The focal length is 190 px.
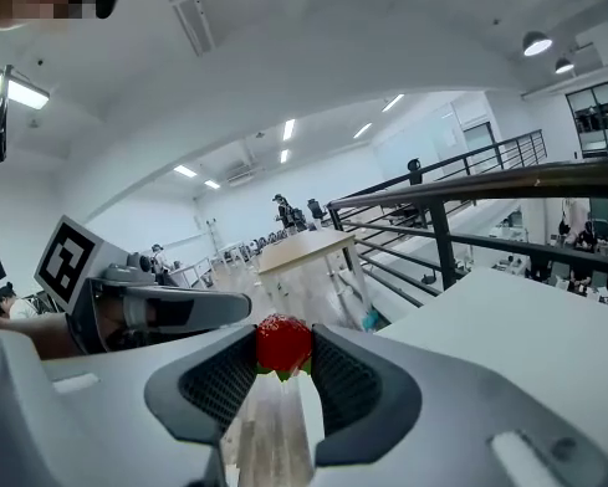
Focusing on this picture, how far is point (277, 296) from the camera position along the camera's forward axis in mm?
1456

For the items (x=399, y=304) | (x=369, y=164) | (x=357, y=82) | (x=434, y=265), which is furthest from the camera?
(x=369, y=164)

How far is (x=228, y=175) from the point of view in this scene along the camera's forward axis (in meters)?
4.573

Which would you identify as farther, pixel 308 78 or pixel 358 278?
pixel 308 78

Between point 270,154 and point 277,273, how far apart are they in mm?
4422

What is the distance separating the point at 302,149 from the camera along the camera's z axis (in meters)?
5.021

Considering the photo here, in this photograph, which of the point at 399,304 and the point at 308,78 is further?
the point at 308,78

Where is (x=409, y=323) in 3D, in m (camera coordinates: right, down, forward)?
(0.261, 0.197, 0.413)

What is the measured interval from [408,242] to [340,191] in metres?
3.389

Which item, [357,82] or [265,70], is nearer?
[265,70]

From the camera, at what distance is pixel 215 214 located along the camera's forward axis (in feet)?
16.104

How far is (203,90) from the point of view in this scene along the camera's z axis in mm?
1639

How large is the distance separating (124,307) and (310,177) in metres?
5.491

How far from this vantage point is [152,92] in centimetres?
148.1

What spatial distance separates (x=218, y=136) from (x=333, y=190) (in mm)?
4121

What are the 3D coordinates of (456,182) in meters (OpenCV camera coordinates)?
(0.542, -0.208, 0.544)

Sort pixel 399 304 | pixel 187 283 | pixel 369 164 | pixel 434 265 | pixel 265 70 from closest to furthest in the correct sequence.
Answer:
1. pixel 434 265
2. pixel 399 304
3. pixel 265 70
4. pixel 187 283
5. pixel 369 164

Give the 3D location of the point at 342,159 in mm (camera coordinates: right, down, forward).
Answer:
(1203, -2540, 5326)

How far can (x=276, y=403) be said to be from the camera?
111.9 centimetres

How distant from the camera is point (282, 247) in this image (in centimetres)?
203.8

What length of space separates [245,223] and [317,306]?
377.8 cm

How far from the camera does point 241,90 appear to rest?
5.722ft

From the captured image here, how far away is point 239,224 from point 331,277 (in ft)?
11.433
